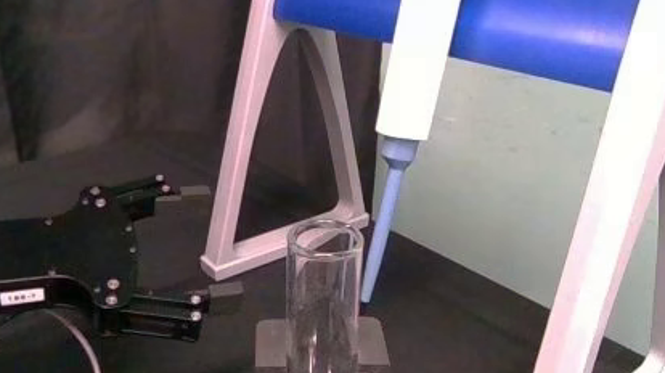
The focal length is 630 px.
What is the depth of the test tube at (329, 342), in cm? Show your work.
True size ≈ 1.5 cm
Endpoints: (288, 342), (357, 343)
Size in the image = sqrt((357 - 288)^2 + (343 - 342)^2) = 69 px
Distance = focal length * true size / size in the image = 630 * 1.5 / 69 = 13.7 cm
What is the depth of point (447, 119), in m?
0.881
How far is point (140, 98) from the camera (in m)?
0.825
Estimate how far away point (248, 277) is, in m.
0.519
